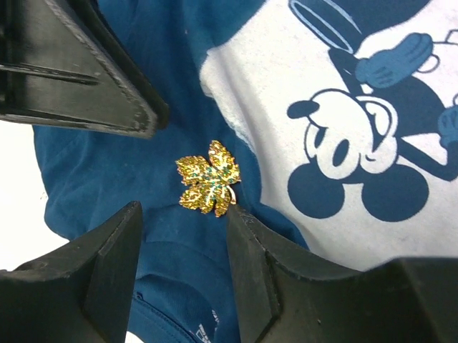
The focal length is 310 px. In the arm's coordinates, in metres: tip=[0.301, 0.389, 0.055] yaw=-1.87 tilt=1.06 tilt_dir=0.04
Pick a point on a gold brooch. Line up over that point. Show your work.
Gold brooch: pixel (210, 179)
Spot straight below the gripper: (215, 207)
Gap right in the picture ≈ -0.003 m
Gap up in the picture ≈ 0.017 m
Picture right, in the arm's axes = (cos(yaw), sin(yaw)) = (cos(-1.87), sin(-1.87)) = (-0.295, -0.956)
Picture up, in the arm's axes = (-sin(yaw), cos(yaw)) = (0.956, -0.295)
Move = gap right × picture right + gap up × picture up = -0.003 × (-0.295, -0.956) + 0.017 × (0.956, -0.295) = (0.017, -0.002) m
New position = tip + move = (0.301, 0.389) + (0.017, -0.002) = (0.318, 0.387) m
Distance to move = √(0.017² + (-0.002)²) = 0.017 m
Lined up before the move (within 0.02 m)? 0.017 < 0.02, so yes
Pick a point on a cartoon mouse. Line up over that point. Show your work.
Cartoon mouse: pixel (361, 123)
Spot straight below the gripper: (215, 207)
Gap right in the picture ≈ 0.076 m
Gap up in the picture ≈ 0.041 m
Picture right, in the arm's axes = (cos(yaw), sin(yaw)) = (cos(-1.87), sin(-1.87)) = (-0.295, -0.956)
Picture up, in the arm's axes = (-sin(yaw), cos(yaw)) = (0.956, -0.295)
Move = gap right × picture right + gap up × picture up = 0.076 × (-0.295, -0.956) + 0.041 × (0.956, -0.295) = (0.017, -0.085) m
New position = tip + move = (0.301, 0.389) + (0.017, -0.085) = (0.318, 0.304) m
Distance to move = √(0.017² + (-0.085)²) = 0.087 m
Lined up before the move (within 0.02 m)? 0.087 ≥ 0.02, so no
